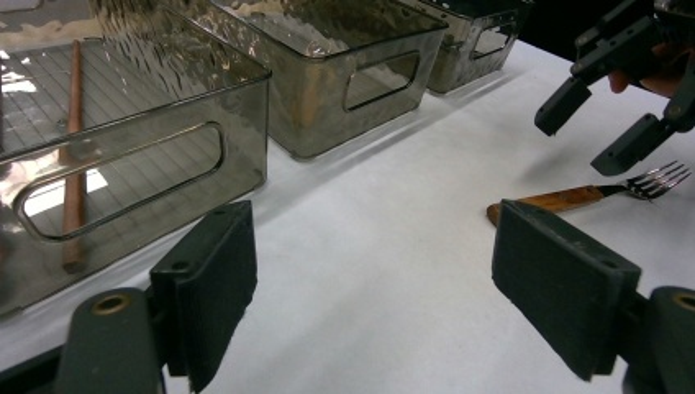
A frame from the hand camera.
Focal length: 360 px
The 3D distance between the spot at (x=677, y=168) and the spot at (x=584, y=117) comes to 9 centimeters.
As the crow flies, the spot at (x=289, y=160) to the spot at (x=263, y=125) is 6 centimeters.
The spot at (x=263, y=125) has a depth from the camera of 20 centimeters.
